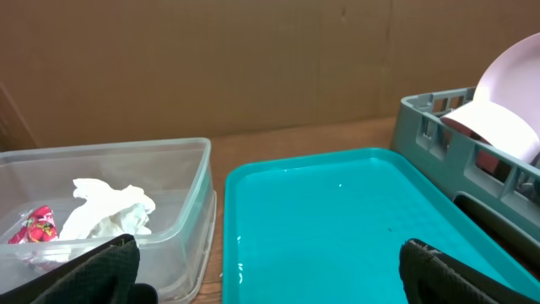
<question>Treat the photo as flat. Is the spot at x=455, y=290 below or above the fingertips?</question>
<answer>Below.</answer>
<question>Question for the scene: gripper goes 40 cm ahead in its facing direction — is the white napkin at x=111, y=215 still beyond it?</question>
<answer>No.</answer>
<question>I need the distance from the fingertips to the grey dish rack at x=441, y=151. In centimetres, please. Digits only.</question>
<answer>38.1</answer>
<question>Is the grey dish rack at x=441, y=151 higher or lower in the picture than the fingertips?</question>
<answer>Higher.</answer>
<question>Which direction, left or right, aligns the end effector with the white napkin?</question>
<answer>left</answer>
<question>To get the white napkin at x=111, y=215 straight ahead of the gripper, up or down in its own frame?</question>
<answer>down</answer>
